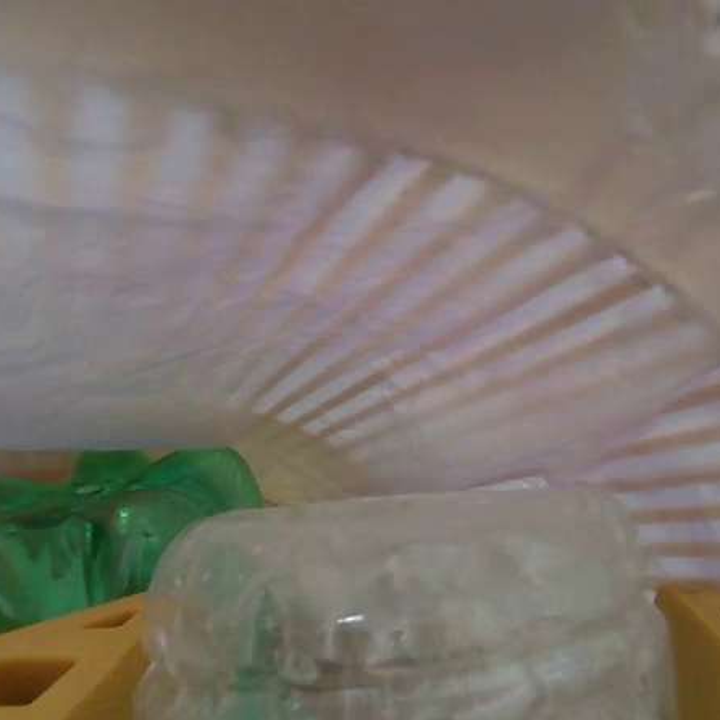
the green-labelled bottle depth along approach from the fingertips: 1.4 inches.
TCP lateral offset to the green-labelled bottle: Left 2.7 inches.
